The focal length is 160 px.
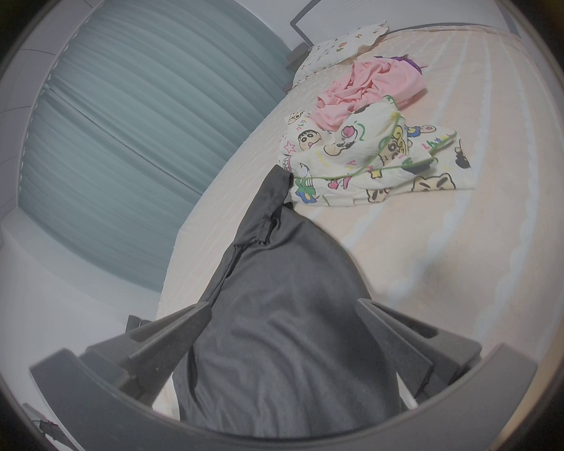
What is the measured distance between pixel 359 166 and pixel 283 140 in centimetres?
18.3

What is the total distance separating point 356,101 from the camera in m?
0.221

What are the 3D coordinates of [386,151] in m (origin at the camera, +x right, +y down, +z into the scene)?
(0.111, -0.078, 0.140)

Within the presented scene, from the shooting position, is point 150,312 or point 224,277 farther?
point 150,312

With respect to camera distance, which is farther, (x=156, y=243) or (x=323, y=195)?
(x=156, y=243)

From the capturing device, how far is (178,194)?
1387mm

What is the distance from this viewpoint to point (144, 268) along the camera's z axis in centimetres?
158.4

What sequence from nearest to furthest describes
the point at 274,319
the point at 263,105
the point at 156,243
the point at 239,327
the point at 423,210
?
the point at 423,210 → the point at 274,319 → the point at 239,327 → the point at 263,105 → the point at 156,243

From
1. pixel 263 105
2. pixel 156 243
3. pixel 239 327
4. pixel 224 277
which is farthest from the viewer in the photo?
pixel 156 243

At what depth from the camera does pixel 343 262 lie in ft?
0.505

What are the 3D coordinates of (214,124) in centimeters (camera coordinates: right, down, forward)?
(-60.7, -92.1, 121.6)

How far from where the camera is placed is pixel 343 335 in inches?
4.53

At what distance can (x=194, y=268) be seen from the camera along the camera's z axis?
487 millimetres

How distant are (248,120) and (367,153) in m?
1.539

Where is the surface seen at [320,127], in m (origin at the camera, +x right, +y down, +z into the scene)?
(0.070, -0.175, 0.253)

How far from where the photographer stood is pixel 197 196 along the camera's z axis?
1470 mm

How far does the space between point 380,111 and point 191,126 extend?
1555mm

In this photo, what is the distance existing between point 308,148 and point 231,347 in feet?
1.114

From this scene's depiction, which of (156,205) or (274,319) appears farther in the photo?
(156,205)

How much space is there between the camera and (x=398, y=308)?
0.108 m

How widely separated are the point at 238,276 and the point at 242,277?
0.046ft

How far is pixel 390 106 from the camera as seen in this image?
13.0 centimetres

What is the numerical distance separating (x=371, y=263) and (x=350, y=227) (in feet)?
0.171
